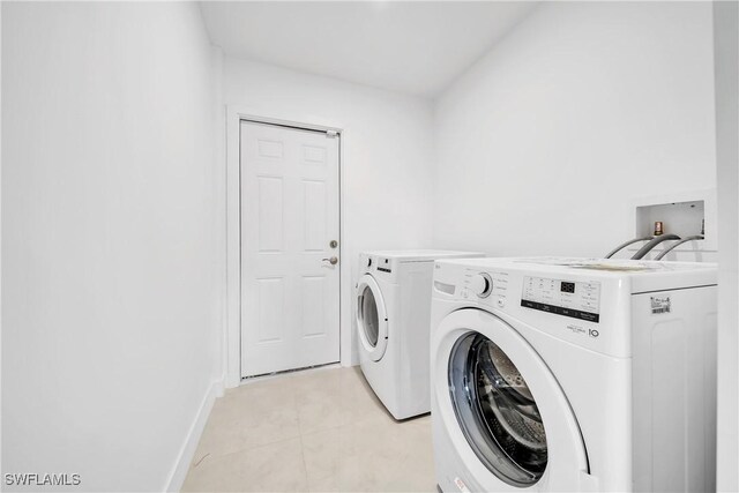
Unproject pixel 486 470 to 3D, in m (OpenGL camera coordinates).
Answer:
(0.36, -0.69, -0.89)

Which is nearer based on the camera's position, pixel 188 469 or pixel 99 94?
pixel 99 94

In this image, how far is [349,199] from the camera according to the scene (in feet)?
7.96

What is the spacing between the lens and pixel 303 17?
5.77 feet

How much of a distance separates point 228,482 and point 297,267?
1.38 metres

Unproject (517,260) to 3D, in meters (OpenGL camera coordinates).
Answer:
(0.55, -0.05, -1.08)

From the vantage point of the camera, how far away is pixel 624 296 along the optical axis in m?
0.57

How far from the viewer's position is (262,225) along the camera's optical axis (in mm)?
2236

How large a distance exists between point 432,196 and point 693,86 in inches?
69.6

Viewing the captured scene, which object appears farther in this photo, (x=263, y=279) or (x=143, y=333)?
(x=263, y=279)

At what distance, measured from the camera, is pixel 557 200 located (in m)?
1.62

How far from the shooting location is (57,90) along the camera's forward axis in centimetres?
61

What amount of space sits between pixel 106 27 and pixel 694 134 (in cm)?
197

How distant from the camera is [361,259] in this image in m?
2.19

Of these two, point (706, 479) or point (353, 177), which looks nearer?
point (706, 479)

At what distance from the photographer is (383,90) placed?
8.41 feet

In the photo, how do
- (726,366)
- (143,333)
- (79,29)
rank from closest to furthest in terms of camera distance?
(726,366) → (79,29) → (143,333)

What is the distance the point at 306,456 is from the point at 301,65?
255 centimetres

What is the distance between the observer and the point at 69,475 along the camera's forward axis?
623 mm

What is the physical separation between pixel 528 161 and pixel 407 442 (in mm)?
1758

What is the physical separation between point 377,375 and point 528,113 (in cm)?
190

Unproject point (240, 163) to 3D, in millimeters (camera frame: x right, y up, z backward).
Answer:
(-966, 624, -2174)

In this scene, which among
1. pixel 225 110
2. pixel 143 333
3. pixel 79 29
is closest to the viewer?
pixel 79 29
